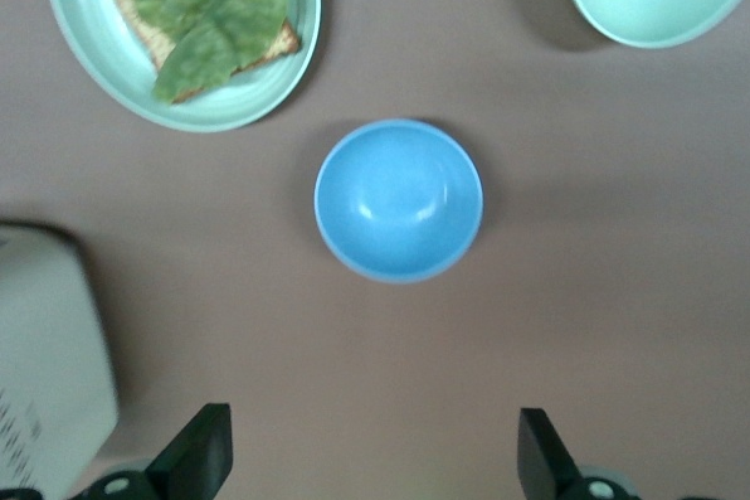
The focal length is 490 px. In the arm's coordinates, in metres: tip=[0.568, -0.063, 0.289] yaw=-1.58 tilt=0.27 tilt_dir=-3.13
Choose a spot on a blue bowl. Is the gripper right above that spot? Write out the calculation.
Blue bowl: at (398, 199)
Where the gripper would land: (392, 204)
Offset right in the picture ~ 0.006 m
Offset up in the picture ~ 0.005 m
Picture right, in the arm's axes = (cos(yaw), sin(yaw)) = (cos(-1.58), sin(-1.58)) = (-0.009, -1.000)
Picture up, in the arm's axes = (-sin(yaw), cos(yaw)) = (1.000, -0.009)
Move = offset right * picture right + offset up * picture up = 0.006 * (-0.009, -1.000) + 0.005 * (1.000, -0.009) = (0.005, -0.006) m
Target = tip + move = (0.568, -0.063) + (0.005, -0.006) = (0.573, -0.069) m
Length of the move = sqrt(0.005**2 + (-0.006)**2) = 0.008 m
Lined up (within 0.02 m)? 0.008 < 0.02, so yes
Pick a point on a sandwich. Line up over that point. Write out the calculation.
Sandwich: at (205, 4)
Where the gripper would land: (392, 204)
Offset right in the picture ~ -0.132 m
Offset up in the picture ~ 0.163 m
Picture right, in the arm's axes = (cos(yaw), sin(yaw)) = (cos(-1.58), sin(-1.58)) = (-0.009, -1.000)
Picture up, in the arm's axes = (-sin(yaw), cos(yaw)) = (1.000, -0.009)
Move = offset right * picture right + offset up * picture up = -0.132 * (-0.009, -1.000) + 0.163 * (1.000, -0.009) = (0.164, 0.131) m
Target = tip + move = (0.568, -0.063) + (0.164, 0.131) = (0.732, 0.068) m
Length of the move = sqrt(0.164**2 + 0.131**2) = 0.210 m
Lined up before moving (within 0.02 m)? 0.210 >= 0.02, so no
